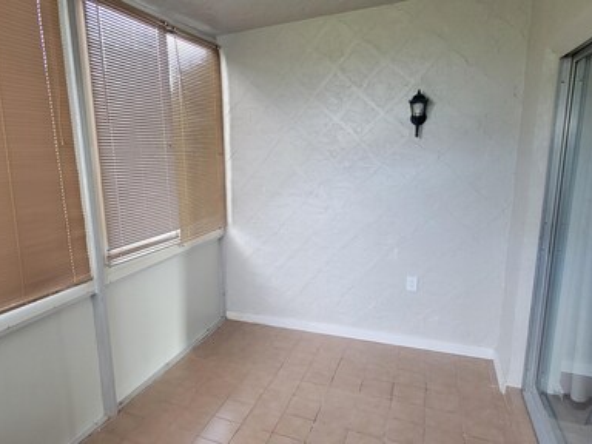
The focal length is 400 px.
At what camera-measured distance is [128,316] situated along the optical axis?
2164 mm

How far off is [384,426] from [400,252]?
117 centimetres

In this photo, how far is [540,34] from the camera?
7.38ft

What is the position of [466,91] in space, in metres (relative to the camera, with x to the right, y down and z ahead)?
(1.00, -0.79, 2.63)

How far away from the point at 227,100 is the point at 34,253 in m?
1.92

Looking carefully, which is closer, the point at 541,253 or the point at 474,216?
the point at 541,253

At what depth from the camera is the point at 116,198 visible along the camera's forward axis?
6.46 feet

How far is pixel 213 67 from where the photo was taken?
2.89 m

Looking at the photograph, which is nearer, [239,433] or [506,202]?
[239,433]

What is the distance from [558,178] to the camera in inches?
85.9

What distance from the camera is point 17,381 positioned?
1.48 m

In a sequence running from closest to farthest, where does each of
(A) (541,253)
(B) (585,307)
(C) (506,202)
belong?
(B) (585,307) → (A) (541,253) → (C) (506,202)

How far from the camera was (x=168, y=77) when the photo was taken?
2391 mm

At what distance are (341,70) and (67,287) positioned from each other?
2180 mm

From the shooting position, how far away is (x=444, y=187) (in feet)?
9.08

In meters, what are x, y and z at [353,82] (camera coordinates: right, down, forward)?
(0.36, -0.93, 2.78)

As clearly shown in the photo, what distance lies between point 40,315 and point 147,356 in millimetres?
935

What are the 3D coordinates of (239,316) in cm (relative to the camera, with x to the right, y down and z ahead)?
(-49, 81, 336)

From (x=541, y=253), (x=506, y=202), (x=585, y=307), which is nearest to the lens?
(x=585, y=307)

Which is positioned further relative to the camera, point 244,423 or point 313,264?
point 313,264

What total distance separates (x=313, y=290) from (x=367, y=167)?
1.01 meters

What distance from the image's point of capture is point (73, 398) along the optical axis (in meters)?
1.77

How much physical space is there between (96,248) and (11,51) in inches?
35.7
